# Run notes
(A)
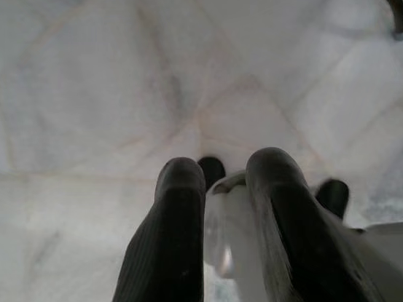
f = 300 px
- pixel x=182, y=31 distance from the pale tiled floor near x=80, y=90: 9.2 inches
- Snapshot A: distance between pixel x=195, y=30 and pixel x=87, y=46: 8.5 inches
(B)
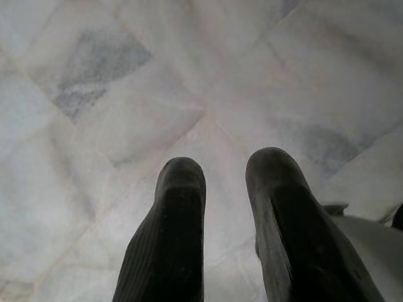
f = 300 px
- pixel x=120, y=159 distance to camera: 27.6 inches
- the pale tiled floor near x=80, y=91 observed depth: 28.1 inches
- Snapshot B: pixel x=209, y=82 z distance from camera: 26.2 inches
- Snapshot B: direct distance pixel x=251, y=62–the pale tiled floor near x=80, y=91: 15.9 inches
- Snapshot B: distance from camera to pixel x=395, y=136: 24.0 inches
